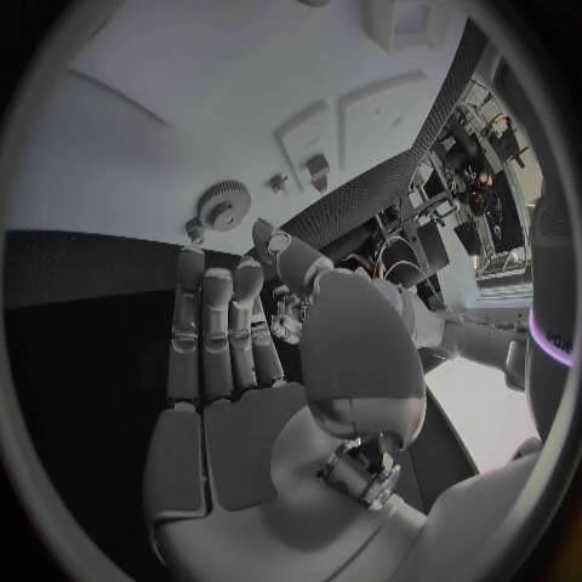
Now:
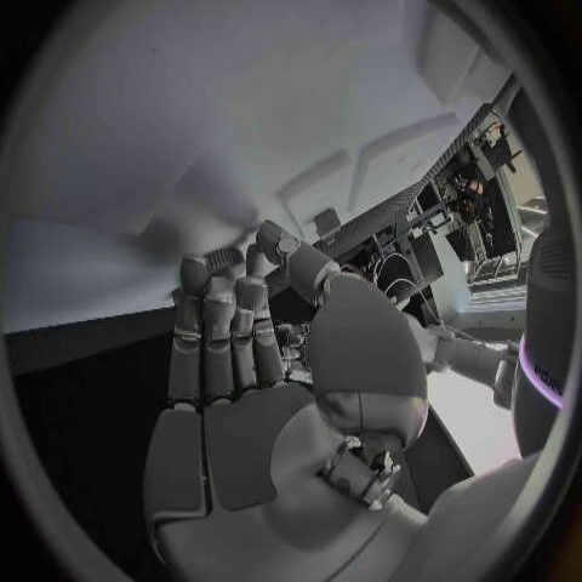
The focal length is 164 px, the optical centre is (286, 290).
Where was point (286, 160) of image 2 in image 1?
[277, 103]
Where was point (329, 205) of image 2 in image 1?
[318, 150]
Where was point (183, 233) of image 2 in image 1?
[201, 153]
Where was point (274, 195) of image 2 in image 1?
[268, 136]
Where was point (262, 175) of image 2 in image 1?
[260, 112]
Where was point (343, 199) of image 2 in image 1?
[332, 149]
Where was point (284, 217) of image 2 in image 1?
[280, 157]
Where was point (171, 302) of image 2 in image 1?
[182, 234]
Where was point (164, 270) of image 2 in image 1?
[181, 190]
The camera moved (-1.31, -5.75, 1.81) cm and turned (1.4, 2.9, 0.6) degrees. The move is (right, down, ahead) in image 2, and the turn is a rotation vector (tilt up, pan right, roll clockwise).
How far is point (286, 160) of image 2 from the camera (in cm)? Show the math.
In image 1: (277, 103)
Lens distortion: too large to triangulate
Depth by eye ≈ 8.2 cm
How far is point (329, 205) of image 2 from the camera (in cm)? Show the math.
In image 1: (318, 150)
Lens distortion: too large to triangulate
Depth by eye ≈ 14.5 cm
